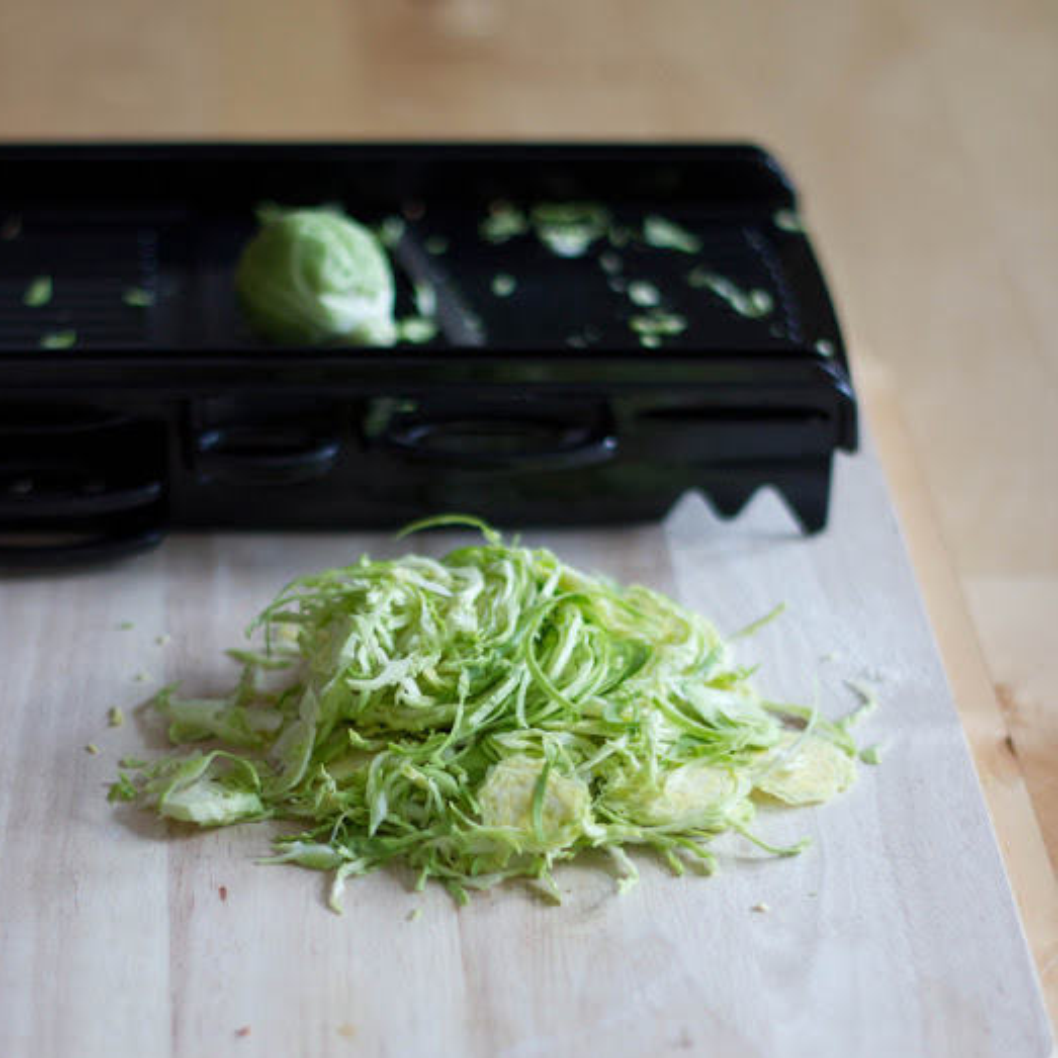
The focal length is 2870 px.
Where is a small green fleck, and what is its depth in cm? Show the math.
Position in the image: (733, 294)
Endpoints: (690, 274), (769, 312)
Span in pixels = √((769 − 690)² + (312 − 274)²) = 88 px
Actual span ≈ 2.2 cm
Depth = focal length × actual span / span in pixels = 2870 × 2.2 / 88 = 71.8 cm
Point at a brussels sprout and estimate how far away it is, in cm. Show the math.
Position in the image: (316, 282)
Endpoints: (241, 255), (393, 306)
Span in pixels = √((393 − 241)² + (306 − 255)²) = 160 px
Actual span ≈ 3.8 cm
Depth = focal length × actual span / span in pixels = 2870 × 3.8 / 160 = 68.2 cm
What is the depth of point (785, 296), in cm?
70.6
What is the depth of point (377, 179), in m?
0.752
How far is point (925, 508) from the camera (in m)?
0.728
